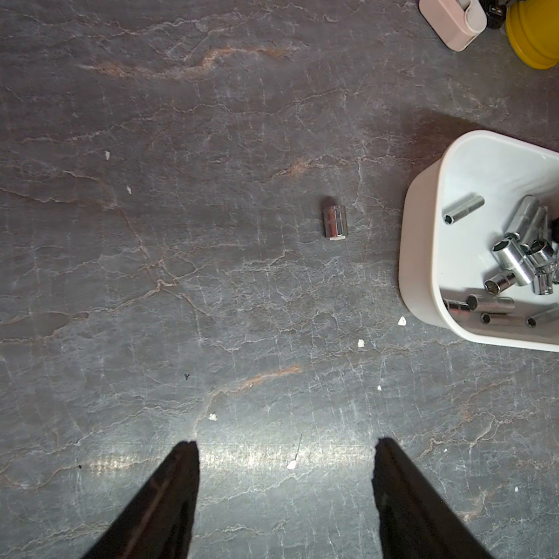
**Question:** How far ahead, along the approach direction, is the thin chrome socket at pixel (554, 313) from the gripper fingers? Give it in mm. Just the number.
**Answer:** 226

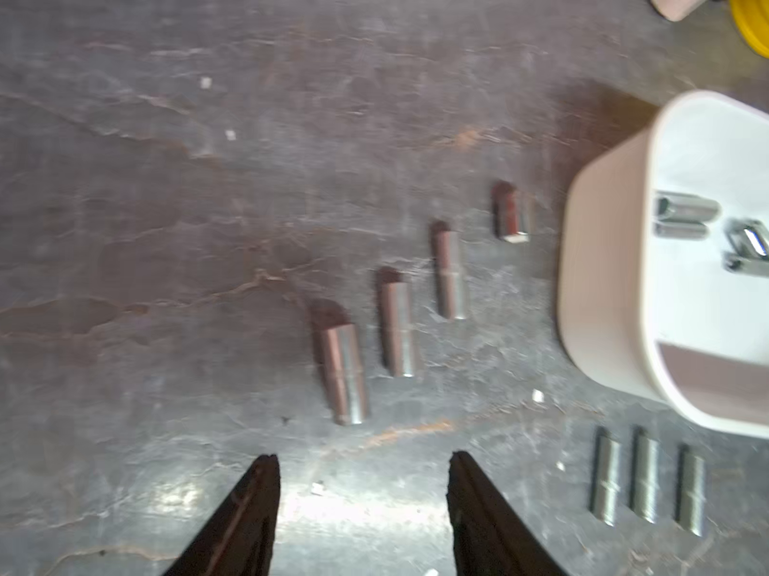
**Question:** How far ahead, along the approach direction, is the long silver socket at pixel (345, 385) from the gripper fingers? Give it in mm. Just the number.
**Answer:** 61

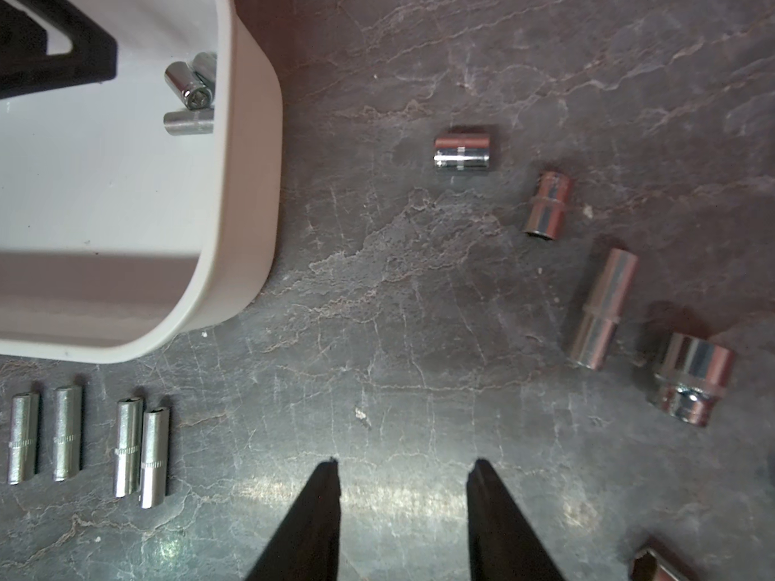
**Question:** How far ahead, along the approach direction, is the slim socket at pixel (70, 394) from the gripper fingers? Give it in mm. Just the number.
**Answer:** 98

